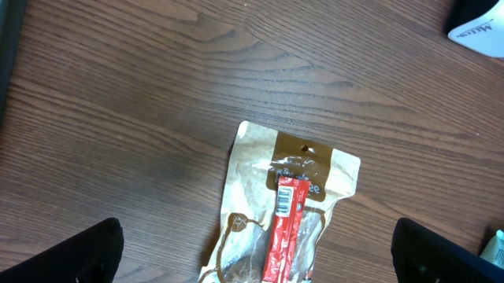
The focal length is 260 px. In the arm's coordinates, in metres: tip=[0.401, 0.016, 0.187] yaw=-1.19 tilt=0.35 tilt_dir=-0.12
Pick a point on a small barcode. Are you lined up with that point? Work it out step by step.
Small barcode: pixel (284, 199)
Spot straight below the gripper: (222, 146)
Offset right in the image ≈ 0.061 m
Offset up in the image ≈ -0.050 m
Image right, in the arm's axes = (cos(yaw), sin(yaw)) = (cos(-1.19), sin(-1.19)) = (0.372, -0.928)
Image up, in the arm's axes = (-sin(yaw), cos(yaw)) = (0.928, 0.372)
Move = offset right * image right + offset up * image up = 0.061 * (0.372, -0.928) + (-0.050) * (0.928, 0.372) = (-0.024, -0.075) m
Target = tip + move = (0.401, 0.016) + (-0.024, -0.075) = (0.377, -0.059) m
Length of the move = sqrt((-0.024)^2 + (-0.075)^2) = 0.079 m
Lined up (within 0.02 m)? 0.079 >= 0.02, so no
